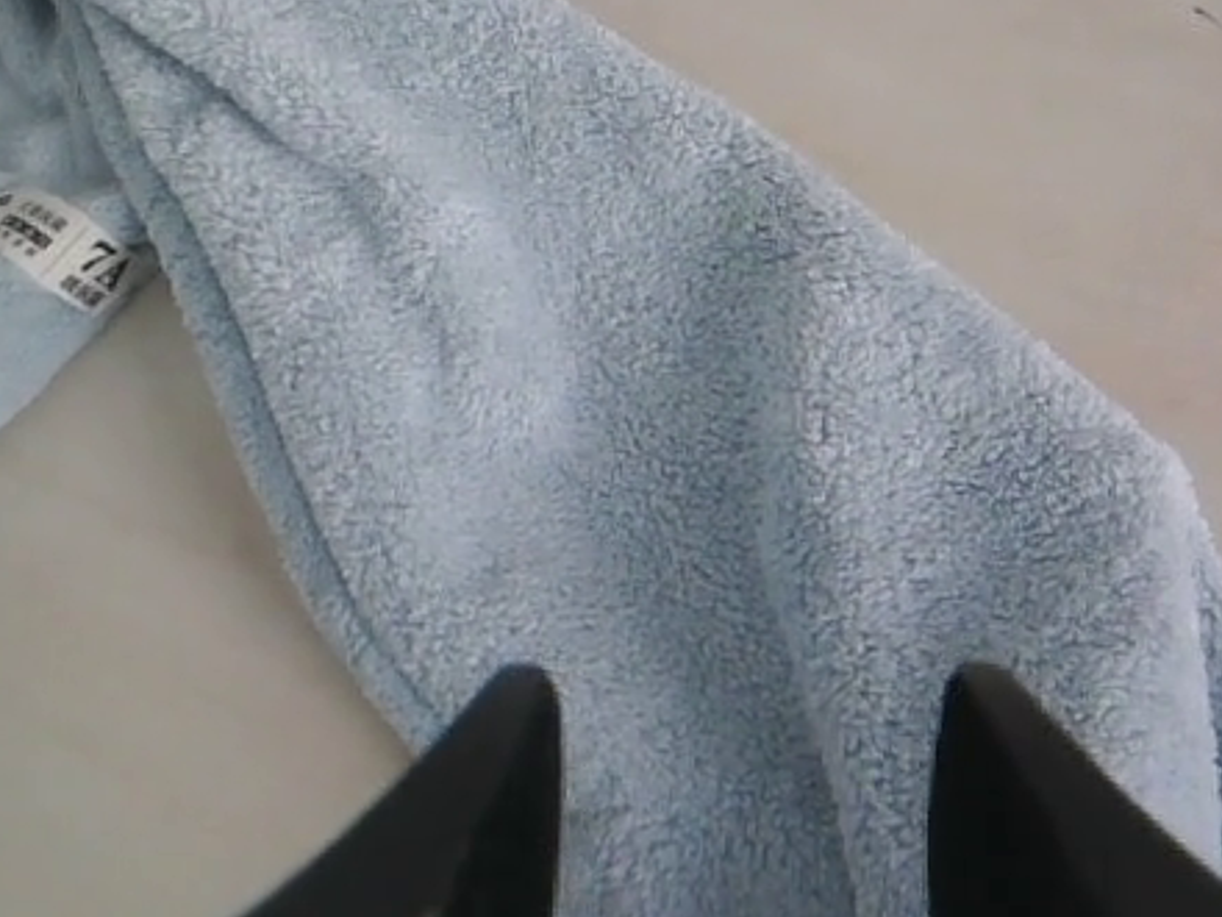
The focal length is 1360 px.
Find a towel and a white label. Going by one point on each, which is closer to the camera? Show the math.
Towel: at (592, 398), depth ≈ 30.7 cm
White label: at (37, 232), depth ≈ 34.1 cm
Compare the depths: 30.7 < 34.1
Answer: towel
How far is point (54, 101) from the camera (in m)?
0.357
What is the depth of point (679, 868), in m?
0.277
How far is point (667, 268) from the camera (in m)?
0.307
